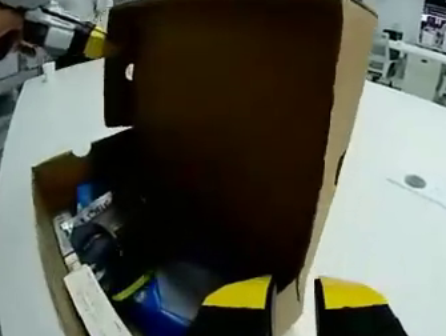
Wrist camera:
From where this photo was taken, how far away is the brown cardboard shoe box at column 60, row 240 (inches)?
Roughly 10.9 inches.
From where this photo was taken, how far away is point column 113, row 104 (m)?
Roughly 0.333 metres.
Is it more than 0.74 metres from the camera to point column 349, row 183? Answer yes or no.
No.
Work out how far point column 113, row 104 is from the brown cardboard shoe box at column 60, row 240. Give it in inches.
Roughly 6.9 inches.
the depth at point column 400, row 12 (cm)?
Roughly 391.4 centimetres.
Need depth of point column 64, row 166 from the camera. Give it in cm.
Roughly 32.0 centimetres.
